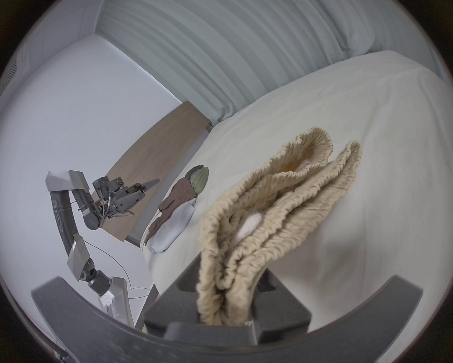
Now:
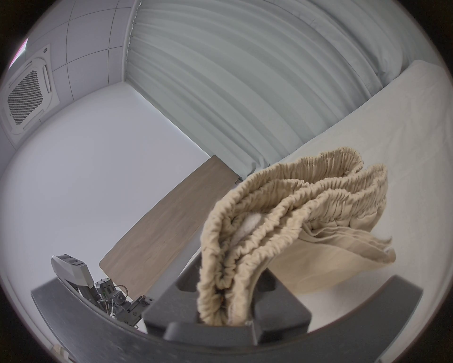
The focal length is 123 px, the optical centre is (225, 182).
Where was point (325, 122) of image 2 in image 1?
[288, 76]
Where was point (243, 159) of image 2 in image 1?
[214, 105]
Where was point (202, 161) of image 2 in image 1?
[174, 106]
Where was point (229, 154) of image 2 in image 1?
[201, 99]
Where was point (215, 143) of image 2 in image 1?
[188, 89]
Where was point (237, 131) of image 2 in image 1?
[210, 78]
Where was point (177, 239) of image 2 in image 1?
[155, 174]
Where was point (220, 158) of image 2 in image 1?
[192, 103]
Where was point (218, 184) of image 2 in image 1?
[190, 127]
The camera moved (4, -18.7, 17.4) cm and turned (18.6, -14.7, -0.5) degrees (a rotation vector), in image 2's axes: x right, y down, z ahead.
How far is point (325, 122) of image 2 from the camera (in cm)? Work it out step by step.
Match in image 1: (288, 76)
Lens distortion: too large to triangulate
Depth by eye ≈ 65.0 cm
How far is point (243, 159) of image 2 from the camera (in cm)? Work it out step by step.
Match in image 1: (214, 105)
Lens distortion: too large to triangulate
Depth by eye ≈ 121.8 cm
